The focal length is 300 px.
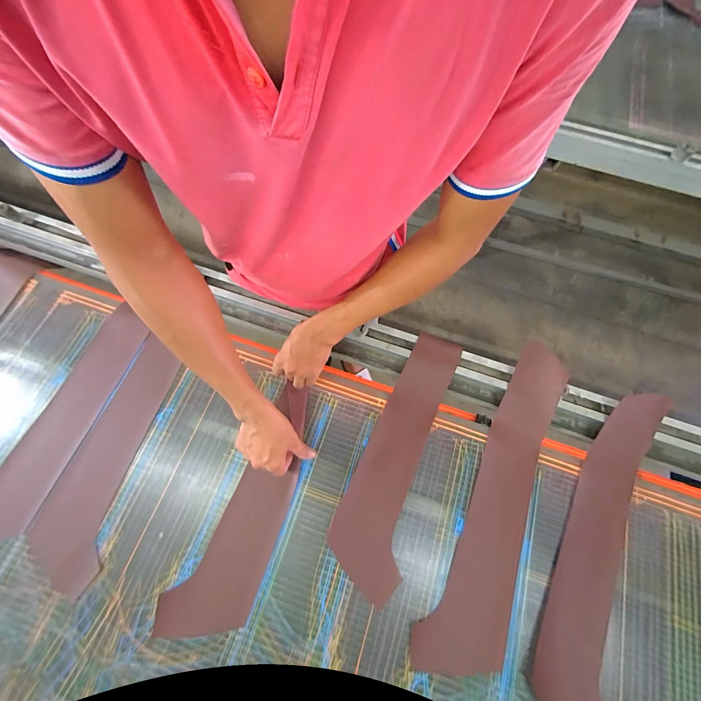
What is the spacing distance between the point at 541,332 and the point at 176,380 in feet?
5.065

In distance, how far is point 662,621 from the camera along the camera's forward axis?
479 millimetres

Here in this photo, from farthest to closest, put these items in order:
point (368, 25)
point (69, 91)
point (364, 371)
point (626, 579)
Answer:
1. point (364, 371)
2. point (626, 579)
3. point (69, 91)
4. point (368, 25)

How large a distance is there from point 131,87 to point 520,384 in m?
0.623

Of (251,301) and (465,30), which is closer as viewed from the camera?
(465,30)

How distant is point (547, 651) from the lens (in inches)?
17.80

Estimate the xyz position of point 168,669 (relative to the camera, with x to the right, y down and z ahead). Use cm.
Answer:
(-26.6, 46.6, 43.5)

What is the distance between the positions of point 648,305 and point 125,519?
210.8 cm

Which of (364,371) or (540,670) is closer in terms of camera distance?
(540,670)

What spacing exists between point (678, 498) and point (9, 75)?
3.179 ft

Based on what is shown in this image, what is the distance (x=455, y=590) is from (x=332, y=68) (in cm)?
66.5

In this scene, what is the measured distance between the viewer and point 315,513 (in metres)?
0.513

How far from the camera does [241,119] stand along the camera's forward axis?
19.3 cm

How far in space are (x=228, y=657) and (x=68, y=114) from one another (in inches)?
25.99

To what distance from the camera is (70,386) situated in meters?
0.563

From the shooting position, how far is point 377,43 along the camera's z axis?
0.165 m

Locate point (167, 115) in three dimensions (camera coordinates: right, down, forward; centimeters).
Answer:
(-11.5, -14.8, 18.7)

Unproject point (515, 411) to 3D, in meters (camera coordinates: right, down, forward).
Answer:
(0.307, 0.114, 0.554)

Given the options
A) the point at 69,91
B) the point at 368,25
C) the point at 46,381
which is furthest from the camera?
the point at 46,381

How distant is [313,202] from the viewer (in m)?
0.273

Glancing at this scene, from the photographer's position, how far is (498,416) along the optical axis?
569mm

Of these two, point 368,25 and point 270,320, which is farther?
point 270,320

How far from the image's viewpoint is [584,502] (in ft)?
1.727
